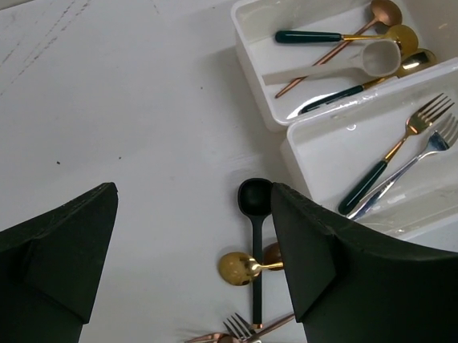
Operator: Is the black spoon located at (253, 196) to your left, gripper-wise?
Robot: no
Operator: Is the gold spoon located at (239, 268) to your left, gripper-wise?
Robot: no
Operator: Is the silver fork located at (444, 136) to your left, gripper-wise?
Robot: no
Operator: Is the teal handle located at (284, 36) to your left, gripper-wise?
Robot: no
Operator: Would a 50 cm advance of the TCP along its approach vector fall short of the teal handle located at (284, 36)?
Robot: no
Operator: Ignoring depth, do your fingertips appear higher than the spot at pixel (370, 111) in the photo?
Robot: no
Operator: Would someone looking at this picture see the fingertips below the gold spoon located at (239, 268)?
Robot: no
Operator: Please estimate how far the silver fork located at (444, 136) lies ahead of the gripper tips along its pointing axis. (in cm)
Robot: about 17.7 cm
